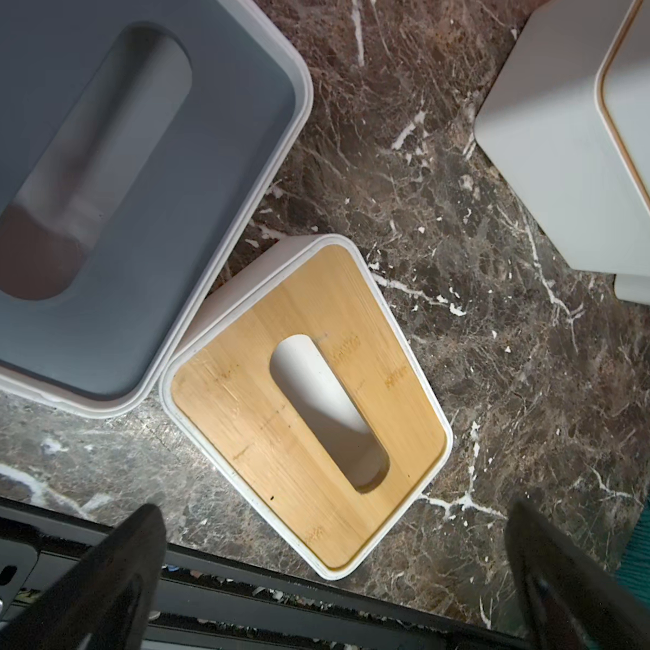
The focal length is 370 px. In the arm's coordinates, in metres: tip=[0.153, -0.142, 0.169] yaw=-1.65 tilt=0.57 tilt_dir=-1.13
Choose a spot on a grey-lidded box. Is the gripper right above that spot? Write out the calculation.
Grey-lidded box: pixel (45, 186)
Spot straight below the gripper: (233, 388)
Gap right in the image: about -0.066 m
Gap up in the image: about 0.087 m
Image right, in the arm's axes = (cos(yaw), sin(yaw)) = (cos(-1.65), sin(-1.65)) = (-0.079, -0.997)
Image up, in the arm's axes = (-sin(yaw), cos(yaw)) = (0.997, -0.079)
Move = gap right * image right + gap up * image up = -0.066 * (-0.079, -0.997) + 0.087 * (0.997, -0.079) = (0.092, 0.059) m
Target = tip + move = (0.153, -0.142) + (0.092, 0.059) = (0.245, -0.083) m
Distance to move = sqrt(0.092^2 + 0.059^2) = 0.109 m
Lined up (within 0.02 m)? 0.109 >= 0.02, so no
